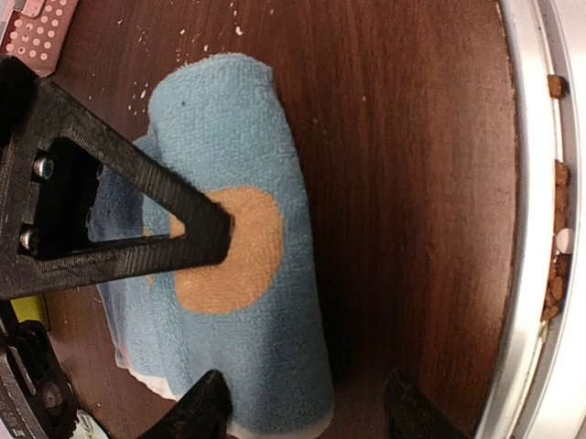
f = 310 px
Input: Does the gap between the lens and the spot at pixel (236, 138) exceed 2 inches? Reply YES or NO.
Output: YES
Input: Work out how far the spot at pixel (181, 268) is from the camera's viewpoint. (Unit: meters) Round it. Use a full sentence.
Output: The spot at pixel (181, 268) lies at roughly 0.09 meters from the camera.
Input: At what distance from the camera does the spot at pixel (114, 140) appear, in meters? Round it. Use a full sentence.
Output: Looking through the camera, the spot at pixel (114, 140) is about 0.07 meters away.
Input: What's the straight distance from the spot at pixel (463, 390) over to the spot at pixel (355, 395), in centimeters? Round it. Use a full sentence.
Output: In the real scene, the spot at pixel (463, 390) and the spot at pixel (355, 395) are separated by 4 centimeters, point to point.
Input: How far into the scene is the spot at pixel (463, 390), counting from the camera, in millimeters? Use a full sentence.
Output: Seen from the camera, the spot at pixel (463, 390) lies at a depth of 86 millimeters.
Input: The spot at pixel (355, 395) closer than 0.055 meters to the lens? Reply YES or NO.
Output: NO
